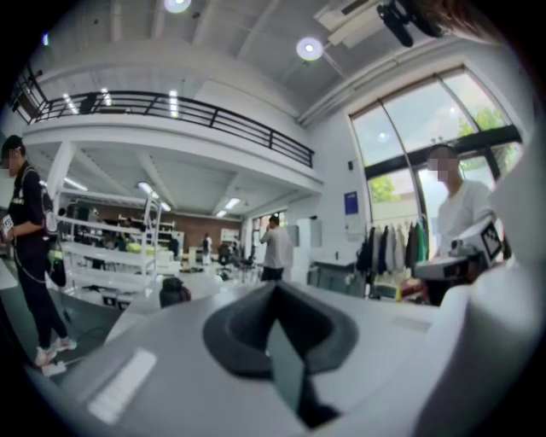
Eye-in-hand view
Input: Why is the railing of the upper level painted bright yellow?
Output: The railing is black, not yellow.
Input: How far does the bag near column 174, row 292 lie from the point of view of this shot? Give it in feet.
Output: 1.5 feet
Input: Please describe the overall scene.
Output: The photo shows a spacious, bright interior with white walls, an upper level and tall windows, seen through a wide-angle lens. Several people are standing in the room, and garments hang on a rack near the windows. A dark gripper-like part extends over a pale surface in the foreground.
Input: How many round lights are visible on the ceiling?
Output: There are two round lights visible on the ceiling.
